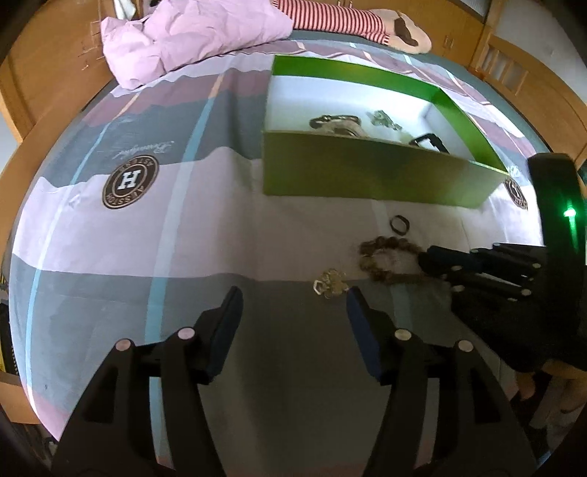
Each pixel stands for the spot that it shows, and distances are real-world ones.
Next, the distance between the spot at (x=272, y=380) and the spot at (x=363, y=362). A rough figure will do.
Roughly 7 cm.
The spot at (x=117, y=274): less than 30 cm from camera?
yes
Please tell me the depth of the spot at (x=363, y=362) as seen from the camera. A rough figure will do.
That's 14 cm.
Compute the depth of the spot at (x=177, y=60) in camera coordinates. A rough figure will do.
35 cm.
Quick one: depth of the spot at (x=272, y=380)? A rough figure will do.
Approximately 13 cm.
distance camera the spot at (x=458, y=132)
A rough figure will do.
Around 24 cm.
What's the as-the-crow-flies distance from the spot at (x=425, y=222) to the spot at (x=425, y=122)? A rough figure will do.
I'd say 24 cm.
